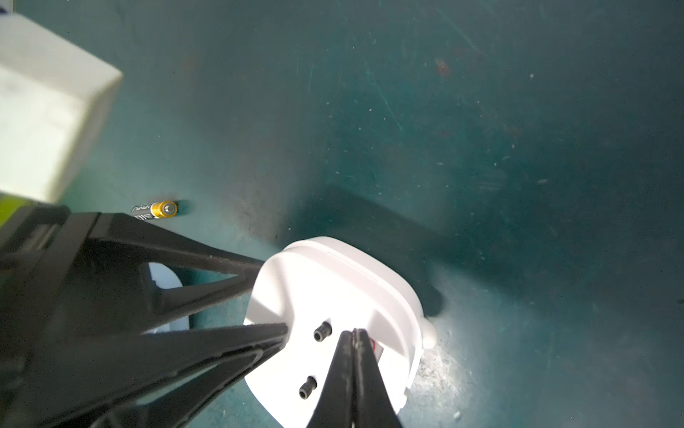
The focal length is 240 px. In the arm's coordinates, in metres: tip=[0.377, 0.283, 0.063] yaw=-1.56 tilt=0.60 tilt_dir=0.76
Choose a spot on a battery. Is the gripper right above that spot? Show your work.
Battery: pixel (160, 210)
Where the gripper would land: (359, 332)
Gap right in the picture ≈ -0.203 m
Gap up in the picture ≈ 0.045 m
Picture right, in the arm's axes = (cos(yaw), sin(yaw)) = (cos(-1.56), sin(-1.56)) = (0.011, -1.000)
Picture up, in the arm's axes = (-sin(yaw), cos(yaw)) = (1.000, 0.011)
Move = gap right × picture right + gap up × picture up = -0.203 × (0.011, -1.000) + 0.045 × (1.000, 0.011) = (0.043, 0.203) m
New position = tip + move = (0.377, 0.283) + (0.043, 0.203) = (0.420, 0.486) m
Distance to move = √(0.043² + 0.203²) = 0.208 m
Lined up (within 0.02 m)? 0.208 ≥ 0.02, so no
